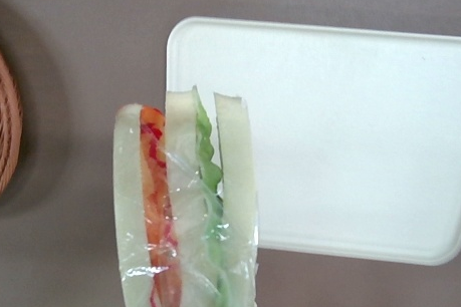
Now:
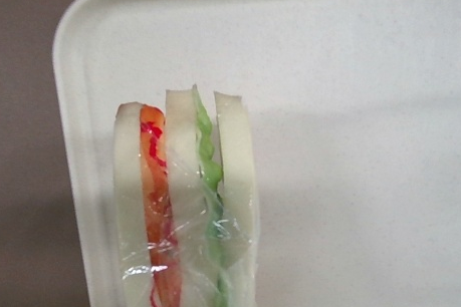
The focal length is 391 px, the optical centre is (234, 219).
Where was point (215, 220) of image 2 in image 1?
moved
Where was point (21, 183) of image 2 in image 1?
[140, 100]
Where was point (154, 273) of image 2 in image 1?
moved
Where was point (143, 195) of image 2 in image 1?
moved
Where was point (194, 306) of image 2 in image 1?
moved
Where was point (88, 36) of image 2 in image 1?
[182, 37]
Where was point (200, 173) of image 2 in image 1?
moved
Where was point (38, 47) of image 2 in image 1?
[158, 38]
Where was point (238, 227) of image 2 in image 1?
moved
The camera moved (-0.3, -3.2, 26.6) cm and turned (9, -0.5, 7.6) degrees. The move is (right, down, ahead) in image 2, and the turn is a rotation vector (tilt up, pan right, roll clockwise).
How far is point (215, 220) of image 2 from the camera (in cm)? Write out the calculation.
Same point in image 1: it moved, so can't triangulate
Depth: about 13.3 cm
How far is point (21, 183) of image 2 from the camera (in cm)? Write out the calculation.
Same point in image 1: (140, 100)
Lens distortion: small
Corrected for the turn = (140, 100) rotated by (-9, 0.5, -7.6) degrees = (136, 177)
Shift in x = 136 - 21 = 115 px
Pixels from centre = 136 - 234 = -98 px
Depth = (focal length * move right - pixels from centre * move ahead) / shift = (391 * (-0.3) - (-98) * 26.6) / 115 = (-117.3 - (-2606.8)) / 115 = 2489.5 / 115 = 21.6 cm
